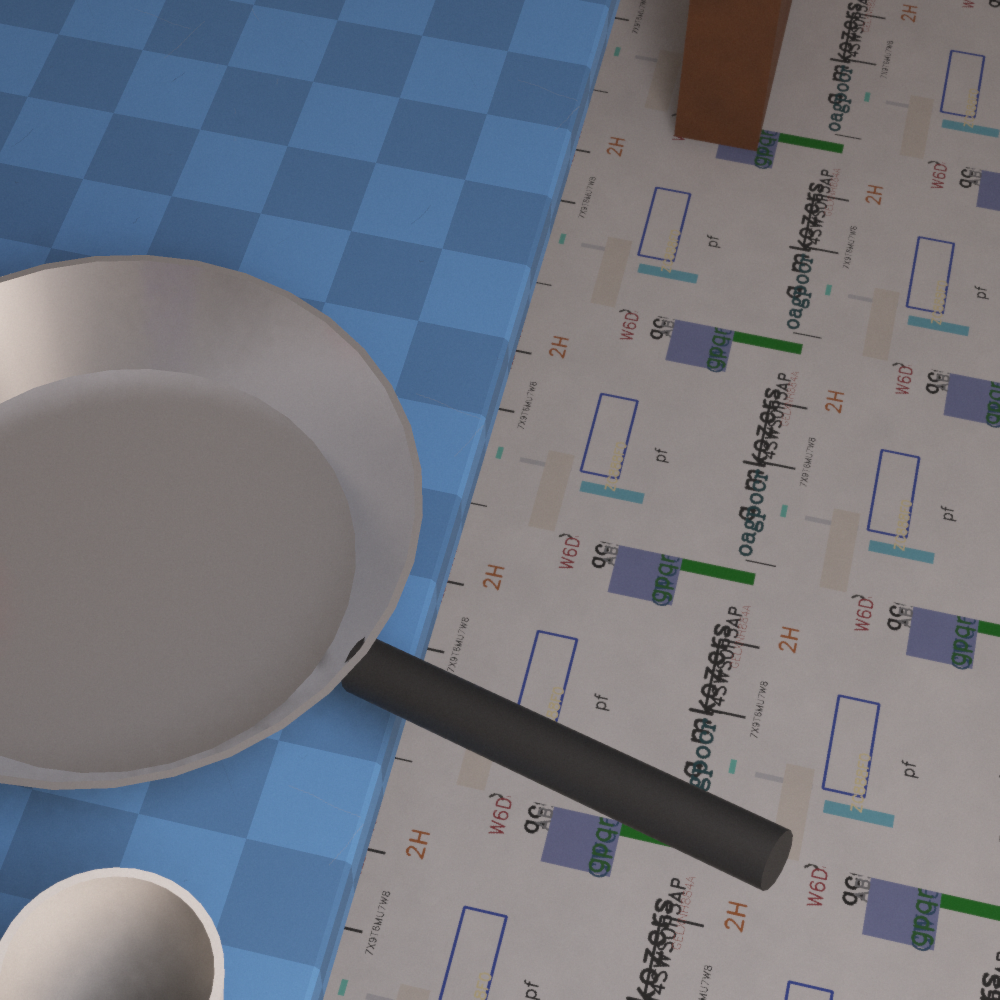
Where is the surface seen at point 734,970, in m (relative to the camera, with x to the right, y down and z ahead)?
(0.178, 0.357, 1.659)

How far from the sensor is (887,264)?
6.715ft

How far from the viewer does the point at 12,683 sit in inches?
32.43

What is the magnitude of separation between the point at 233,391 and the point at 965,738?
1.026 m

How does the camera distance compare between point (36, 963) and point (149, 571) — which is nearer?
point (36, 963)

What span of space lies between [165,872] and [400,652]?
0.116 m

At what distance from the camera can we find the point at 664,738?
1768 mm

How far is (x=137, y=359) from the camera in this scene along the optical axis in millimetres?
904

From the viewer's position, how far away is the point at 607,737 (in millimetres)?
1768

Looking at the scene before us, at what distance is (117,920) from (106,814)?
0.339ft

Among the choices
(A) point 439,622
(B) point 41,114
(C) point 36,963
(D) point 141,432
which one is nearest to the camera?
(C) point 36,963

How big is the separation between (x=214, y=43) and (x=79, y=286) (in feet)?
0.603

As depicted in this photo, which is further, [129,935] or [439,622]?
[439,622]

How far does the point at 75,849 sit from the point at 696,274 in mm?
1334

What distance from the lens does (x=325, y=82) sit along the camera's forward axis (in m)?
1.004

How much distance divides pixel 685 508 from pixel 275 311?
3.429 ft

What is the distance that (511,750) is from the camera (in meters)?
0.756

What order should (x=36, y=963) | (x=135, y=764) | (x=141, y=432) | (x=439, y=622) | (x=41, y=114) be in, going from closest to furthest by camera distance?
(x=36, y=963), (x=135, y=764), (x=141, y=432), (x=41, y=114), (x=439, y=622)

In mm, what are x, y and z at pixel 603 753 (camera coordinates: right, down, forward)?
(35, 86, 746)

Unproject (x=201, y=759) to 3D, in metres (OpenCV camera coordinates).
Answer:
(-0.104, 0.090, 0.762)

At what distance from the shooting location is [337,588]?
33.42 inches

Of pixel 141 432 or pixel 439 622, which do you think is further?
pixel 439 622

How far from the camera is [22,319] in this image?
0.887 metres
